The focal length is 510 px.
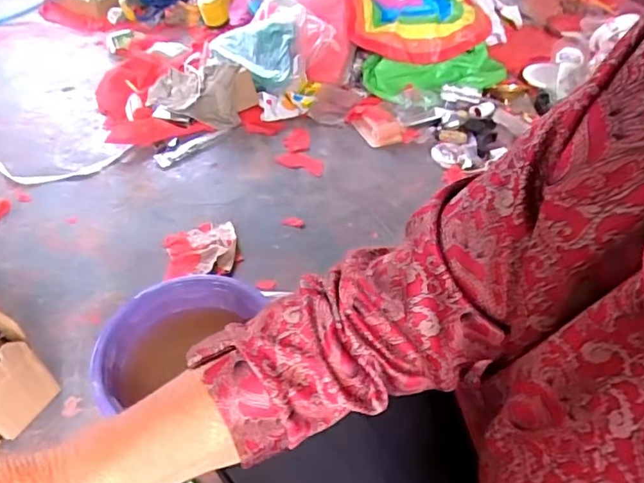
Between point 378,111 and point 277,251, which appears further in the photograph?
point 378,111

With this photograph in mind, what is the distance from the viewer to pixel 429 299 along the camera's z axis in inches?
10.47

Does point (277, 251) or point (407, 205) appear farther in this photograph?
point (407, 205)

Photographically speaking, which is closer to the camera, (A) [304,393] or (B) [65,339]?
(A) [304,393]

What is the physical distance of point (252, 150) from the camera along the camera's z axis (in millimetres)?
1304

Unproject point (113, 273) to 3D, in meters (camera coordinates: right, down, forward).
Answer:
(-0.423, 0.065, 1.002)

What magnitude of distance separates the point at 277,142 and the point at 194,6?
2.718ft

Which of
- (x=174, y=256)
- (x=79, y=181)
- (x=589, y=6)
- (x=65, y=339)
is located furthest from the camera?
(x=589, y=6)

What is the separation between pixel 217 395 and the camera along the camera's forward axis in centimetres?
26.5

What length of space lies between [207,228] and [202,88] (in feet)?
1.500

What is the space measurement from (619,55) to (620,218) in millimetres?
57

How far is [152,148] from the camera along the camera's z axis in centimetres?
128.4

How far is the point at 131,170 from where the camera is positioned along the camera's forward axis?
1218mm

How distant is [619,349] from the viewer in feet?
0.668

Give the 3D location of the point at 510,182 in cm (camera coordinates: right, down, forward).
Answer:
(8.5, -2.7, 24.1)

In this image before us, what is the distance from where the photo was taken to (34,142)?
1.332 m

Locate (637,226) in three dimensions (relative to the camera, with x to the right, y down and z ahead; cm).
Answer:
(10.6, -0.5, 18.3)

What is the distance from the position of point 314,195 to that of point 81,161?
0.622 meters

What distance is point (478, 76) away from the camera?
159.5cm

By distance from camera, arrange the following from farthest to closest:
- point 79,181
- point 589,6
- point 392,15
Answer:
1. point 589,6
2. point 392,15
3. point 79,181

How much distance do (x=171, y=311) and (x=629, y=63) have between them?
2.585 feet

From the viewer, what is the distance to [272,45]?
4.781ft

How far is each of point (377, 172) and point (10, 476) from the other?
3.673ft
